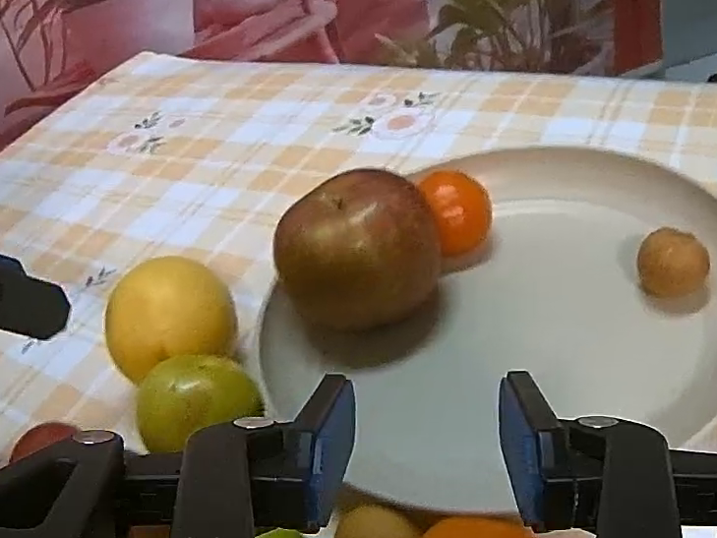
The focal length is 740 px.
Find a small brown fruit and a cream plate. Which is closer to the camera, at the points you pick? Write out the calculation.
Small brown fruit: at (670, 265), depth: about 27.0 cm
Cream plate: at (550, 300), depth: about 29.7 cm
Depths: 27.0 < 29.7
Closer to the camera: small brown fruit
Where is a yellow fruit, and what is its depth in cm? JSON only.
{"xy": [167, 309], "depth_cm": 26.9}
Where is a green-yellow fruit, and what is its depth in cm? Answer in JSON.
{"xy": [190, 392], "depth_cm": 23.6}
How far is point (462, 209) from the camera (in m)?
0.316
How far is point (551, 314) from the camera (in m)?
0.290
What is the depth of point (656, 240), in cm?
27.6
